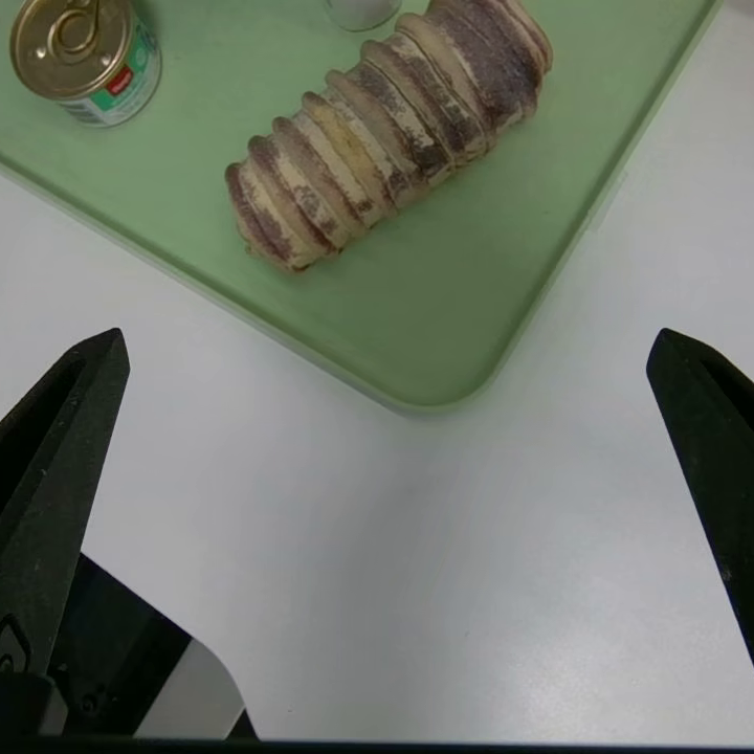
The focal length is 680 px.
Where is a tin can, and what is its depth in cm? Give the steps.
Pixel: (86, 59)
Opposite edges: (13, 63), (160, 63)
Size in pixels = 160 - 13 = 147 px
Real size ≈ 7.0 cm
Depth = focal length · real size / size in pixels = 680 · 7.0 / 147 = 32.4 cm
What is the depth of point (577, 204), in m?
0.300
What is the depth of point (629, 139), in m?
0.298
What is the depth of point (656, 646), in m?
0.276
